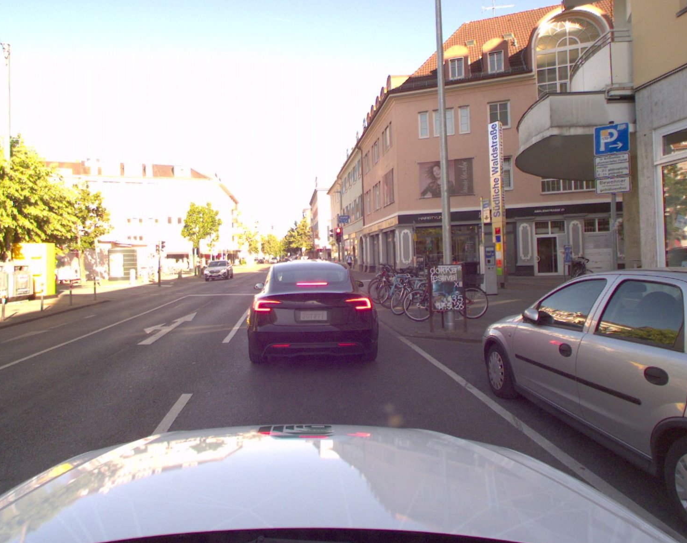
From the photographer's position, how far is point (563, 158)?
11840 mm

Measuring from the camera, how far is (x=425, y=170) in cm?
2718

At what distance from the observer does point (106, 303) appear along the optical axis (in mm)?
17292

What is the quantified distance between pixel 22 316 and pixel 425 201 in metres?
21.4

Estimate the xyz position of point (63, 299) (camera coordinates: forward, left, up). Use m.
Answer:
(18.35, 12.30, -1.22)

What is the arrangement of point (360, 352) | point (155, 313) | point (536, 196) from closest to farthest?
point (360, 352)
point (155, 313)
point (536, 196)

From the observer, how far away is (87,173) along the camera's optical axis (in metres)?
72.5

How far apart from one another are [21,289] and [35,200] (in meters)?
4.59

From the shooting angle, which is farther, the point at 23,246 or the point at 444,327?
the point at 23,246

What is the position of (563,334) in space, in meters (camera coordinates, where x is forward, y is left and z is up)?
(3.85, -1.70, -0.48)

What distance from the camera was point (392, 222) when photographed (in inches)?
1159

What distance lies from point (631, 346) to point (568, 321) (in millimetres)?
835

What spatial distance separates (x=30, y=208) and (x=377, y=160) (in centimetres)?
2375

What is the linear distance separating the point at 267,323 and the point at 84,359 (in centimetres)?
329

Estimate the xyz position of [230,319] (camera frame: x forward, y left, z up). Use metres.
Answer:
(10.87, 2.86, -1.16)

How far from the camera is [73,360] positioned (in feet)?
21.7

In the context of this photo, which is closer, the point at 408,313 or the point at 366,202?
the point at 408,313

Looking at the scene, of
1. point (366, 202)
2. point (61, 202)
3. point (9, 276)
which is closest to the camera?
point (9, 276)

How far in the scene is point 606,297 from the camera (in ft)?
11.5

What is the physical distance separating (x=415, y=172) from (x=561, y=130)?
18.6 metres

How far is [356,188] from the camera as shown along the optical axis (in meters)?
44.1

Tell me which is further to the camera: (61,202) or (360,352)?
(61,202)

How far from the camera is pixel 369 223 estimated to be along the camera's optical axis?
3755 centimetres
